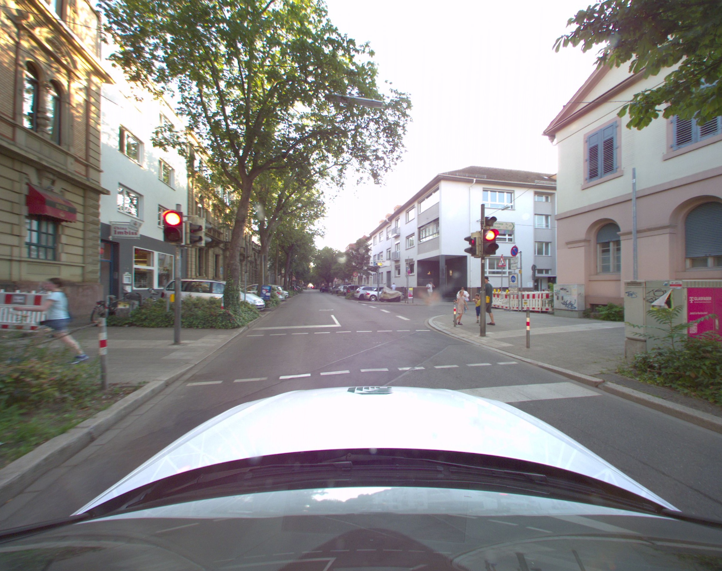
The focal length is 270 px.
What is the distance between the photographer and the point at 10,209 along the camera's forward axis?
7.95 m

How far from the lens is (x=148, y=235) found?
15.0m

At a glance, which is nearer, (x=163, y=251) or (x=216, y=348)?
(x=216, y=348)

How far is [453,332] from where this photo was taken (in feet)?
28.7

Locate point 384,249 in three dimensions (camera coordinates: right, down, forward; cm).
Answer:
(288, -515, 4122)

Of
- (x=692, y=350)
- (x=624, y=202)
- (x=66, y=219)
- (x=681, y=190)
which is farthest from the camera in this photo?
(x=624, y=202)

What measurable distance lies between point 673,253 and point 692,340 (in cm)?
761

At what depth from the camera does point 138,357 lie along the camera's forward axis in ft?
17.7

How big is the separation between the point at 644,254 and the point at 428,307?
1069cm

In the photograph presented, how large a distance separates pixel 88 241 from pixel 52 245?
1.33 m

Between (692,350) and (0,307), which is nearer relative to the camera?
(692,350)

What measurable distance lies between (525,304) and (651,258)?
241 inches

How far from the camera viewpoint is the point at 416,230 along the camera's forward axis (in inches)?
1131

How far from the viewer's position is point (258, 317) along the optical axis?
1196cm

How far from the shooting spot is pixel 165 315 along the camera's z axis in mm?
8749

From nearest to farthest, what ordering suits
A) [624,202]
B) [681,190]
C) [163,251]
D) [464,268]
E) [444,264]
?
[681,190]
[624,202]
[163,251]
[464,268]
[444,264]

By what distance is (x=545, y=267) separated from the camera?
84.4ft

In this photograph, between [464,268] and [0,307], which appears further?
[464,268]

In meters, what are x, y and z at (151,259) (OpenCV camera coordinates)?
(-12.28, -1.40, 15.47)

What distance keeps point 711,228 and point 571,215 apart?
4.27 metres

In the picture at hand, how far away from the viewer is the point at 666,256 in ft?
28.8

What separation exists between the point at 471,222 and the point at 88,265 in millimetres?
24599

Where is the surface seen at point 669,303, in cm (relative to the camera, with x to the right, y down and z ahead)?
(511, 32, 455)
